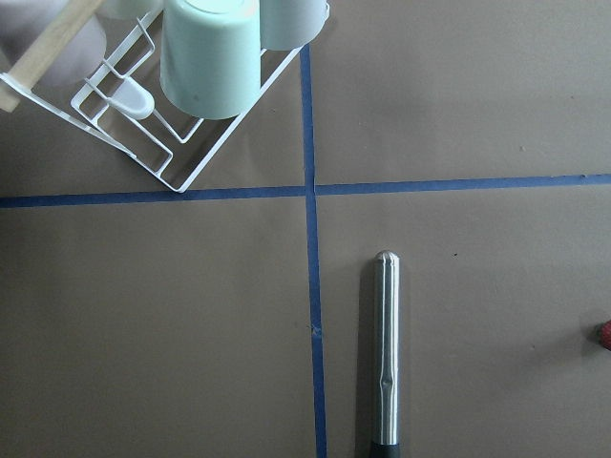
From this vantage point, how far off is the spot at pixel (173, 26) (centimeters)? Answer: 27.7 cm.
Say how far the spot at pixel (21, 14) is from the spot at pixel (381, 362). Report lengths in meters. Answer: 0.380 m.
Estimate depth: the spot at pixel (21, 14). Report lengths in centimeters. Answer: 28.1 cm.
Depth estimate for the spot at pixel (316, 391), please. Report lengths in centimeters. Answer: 41.6 cm.
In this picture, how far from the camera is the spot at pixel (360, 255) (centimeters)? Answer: 42.1 cm.
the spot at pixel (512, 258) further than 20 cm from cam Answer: Yes.
